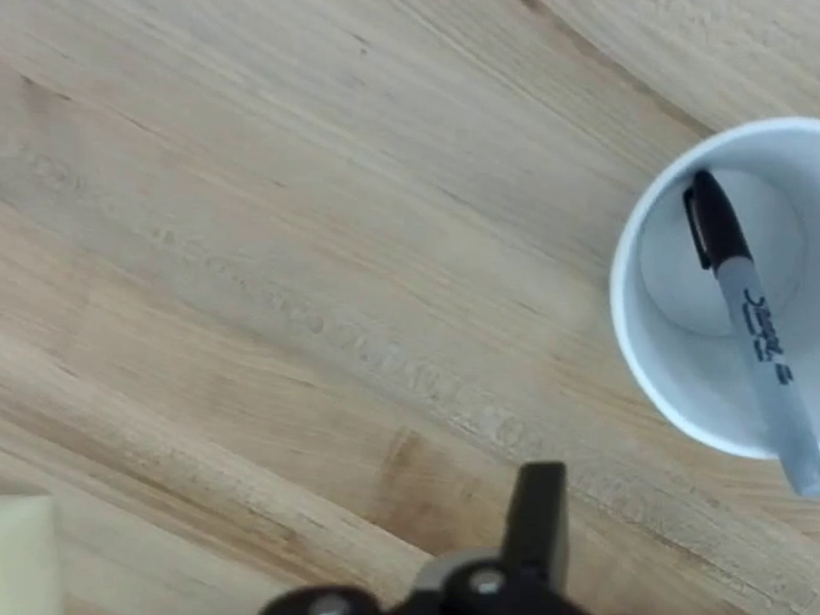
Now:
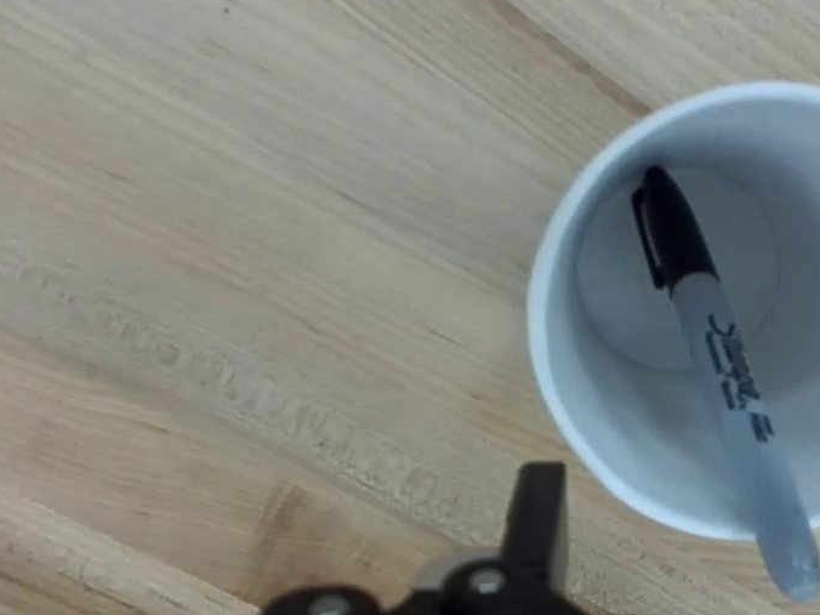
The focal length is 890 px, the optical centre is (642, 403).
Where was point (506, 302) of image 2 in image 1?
[580, 280]
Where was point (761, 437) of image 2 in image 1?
[783, 381]
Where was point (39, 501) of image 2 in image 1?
[215, 441]
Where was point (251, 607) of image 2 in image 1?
[377, 530]
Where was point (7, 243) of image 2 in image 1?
[194, 237]
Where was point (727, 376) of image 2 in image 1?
[758, 336]
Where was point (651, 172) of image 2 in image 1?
[700, 175]
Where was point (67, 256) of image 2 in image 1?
[239, 247]
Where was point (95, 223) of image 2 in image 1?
[260, 221]
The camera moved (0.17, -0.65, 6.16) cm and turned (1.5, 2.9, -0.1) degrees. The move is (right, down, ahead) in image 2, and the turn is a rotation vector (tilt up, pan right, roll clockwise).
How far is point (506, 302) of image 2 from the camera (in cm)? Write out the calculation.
Match in image 1: (580, 280)
Lens distortion: small
Corrected for the turn = (580, 280) rotated by (-1.5, -2.9, 0.1) degrees = (535, 303)
Disparity in x = 535 - 506 = 29 px
Pixels from centre = 535 - 642 = -107 px
Depth = (focal length * move right - pixels from centre * move ahead) / disparity = (890 * 0.17 - (-107) * 6.16) / 29 = (151.3 - (-659.12)) / 29 = 810.42 / 29 = 27.9 cm
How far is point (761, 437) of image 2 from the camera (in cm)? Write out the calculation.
Match in image 1: (783, 381)
Lens distortion: small
Corrected for the turn = (783, 381) rotated by (-1.5, -2.9, 0.1) degrees = (737, 405)
Disparity in y = 405 - 437 = -32 px
Pixels from centre = 405 - 403 = 2 px
Depth = (focal length * move down - pixels from centre * move ahead) / disparity = (890 * (-0.65) - 2 * 6.16) / (-32) = (-578.5 - 12.32) / (-32) = -590.82 / (-32) = 18.5 cm
